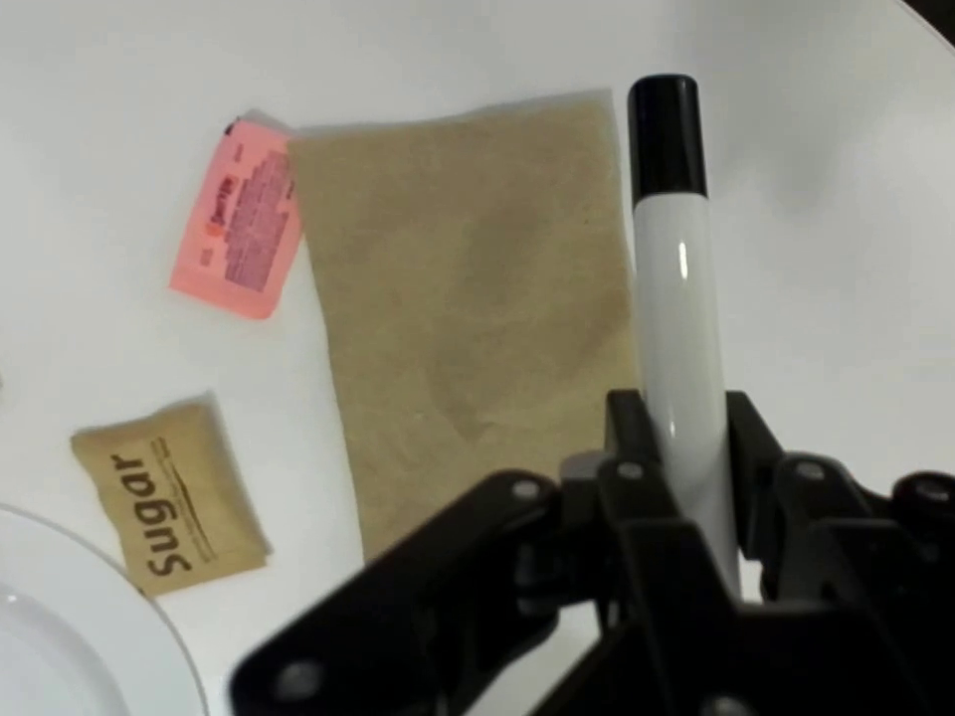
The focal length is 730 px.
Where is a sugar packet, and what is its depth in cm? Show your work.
Position in the image: (170, 496)
Opposite edges: (140, 418), (202, 583)
Size in pixels = sqrt((202 - 140)**2 + (583 - 418)**2) = 176 px
True size ~ 6.2 cm
Distance = focal length * true size / size in pixels = 730 * 6.2 / 176 = 25.7 cm
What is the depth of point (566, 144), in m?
0.25
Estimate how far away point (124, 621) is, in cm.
25.9
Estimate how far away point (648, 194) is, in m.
0.17
